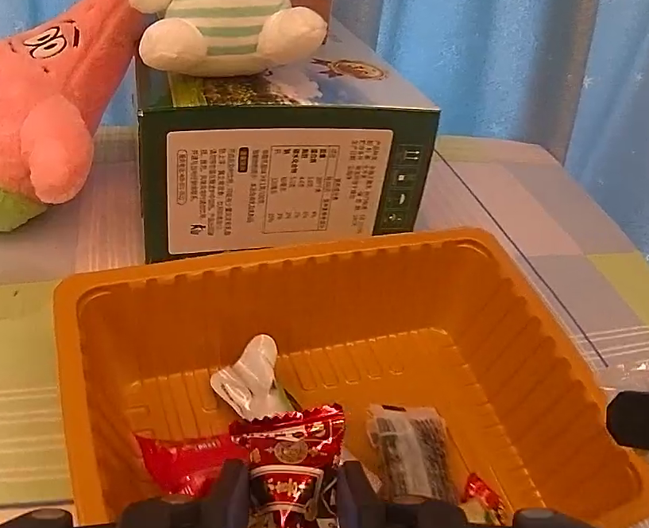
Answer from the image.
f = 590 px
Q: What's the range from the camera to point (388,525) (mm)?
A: 99 millimetres
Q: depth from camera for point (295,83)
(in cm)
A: 39.8 centimetres
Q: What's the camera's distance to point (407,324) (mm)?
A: 391 millimetres
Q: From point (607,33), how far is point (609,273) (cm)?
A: 36.1 centimetres
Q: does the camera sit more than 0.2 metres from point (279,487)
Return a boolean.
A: false
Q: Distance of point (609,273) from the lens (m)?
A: 0.510 metres
